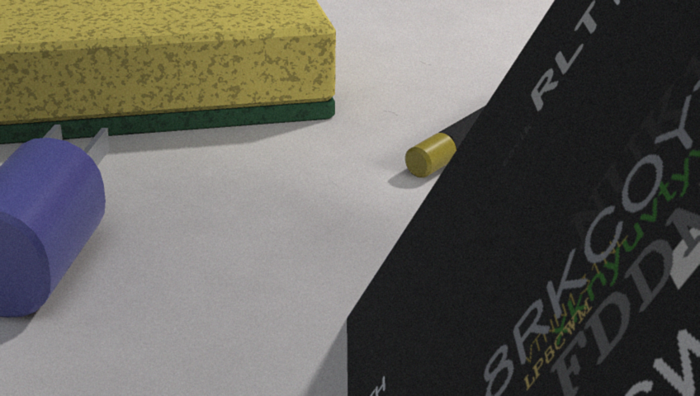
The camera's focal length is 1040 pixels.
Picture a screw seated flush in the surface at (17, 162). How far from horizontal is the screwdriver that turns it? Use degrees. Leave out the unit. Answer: 79
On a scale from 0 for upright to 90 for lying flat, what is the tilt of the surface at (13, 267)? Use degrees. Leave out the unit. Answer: 0
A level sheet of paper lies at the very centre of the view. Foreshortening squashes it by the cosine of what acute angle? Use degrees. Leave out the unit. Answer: 62
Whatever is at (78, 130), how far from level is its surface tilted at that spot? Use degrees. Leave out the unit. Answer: 90
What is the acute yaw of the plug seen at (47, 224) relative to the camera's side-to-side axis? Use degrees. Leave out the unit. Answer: 83
